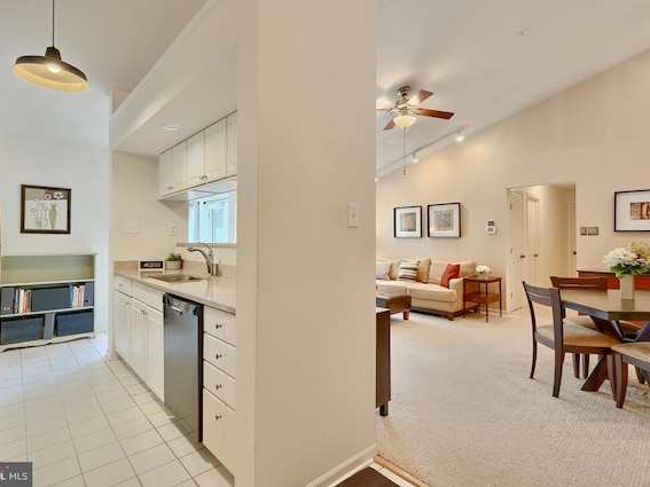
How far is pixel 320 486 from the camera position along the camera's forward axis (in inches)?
58.2

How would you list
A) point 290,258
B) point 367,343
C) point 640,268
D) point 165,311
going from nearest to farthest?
point 290,258 → point 367,343 → point 165,311 → point 640,268

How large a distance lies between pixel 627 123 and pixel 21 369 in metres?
7.67

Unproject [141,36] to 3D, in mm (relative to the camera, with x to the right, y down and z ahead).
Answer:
(-1470, -1661, 2475)

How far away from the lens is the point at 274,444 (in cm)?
131

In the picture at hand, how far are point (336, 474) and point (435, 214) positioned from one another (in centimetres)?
535

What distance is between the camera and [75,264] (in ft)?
13.2

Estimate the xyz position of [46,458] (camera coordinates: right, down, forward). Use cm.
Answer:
(-158, 122, 175)

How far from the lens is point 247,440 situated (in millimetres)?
1286

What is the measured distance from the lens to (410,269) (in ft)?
19.3

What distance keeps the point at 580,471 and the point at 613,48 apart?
481 cm

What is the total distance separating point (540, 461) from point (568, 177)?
4457 millimetres

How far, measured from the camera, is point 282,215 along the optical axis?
1.35 m

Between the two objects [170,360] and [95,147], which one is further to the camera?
[95,147]

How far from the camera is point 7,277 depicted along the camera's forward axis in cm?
360

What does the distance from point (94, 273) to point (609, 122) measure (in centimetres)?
729

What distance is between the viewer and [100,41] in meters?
2.47

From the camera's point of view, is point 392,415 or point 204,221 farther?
point 204,221

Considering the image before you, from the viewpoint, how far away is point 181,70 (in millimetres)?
1951

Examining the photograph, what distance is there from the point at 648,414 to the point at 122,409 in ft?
12.2

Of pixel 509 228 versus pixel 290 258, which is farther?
pixel 509 228

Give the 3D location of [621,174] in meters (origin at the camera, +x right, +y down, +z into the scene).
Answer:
(4.05, -0.94, 4.33)

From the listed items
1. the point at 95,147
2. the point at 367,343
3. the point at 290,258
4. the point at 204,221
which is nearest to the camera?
the point at 290,258
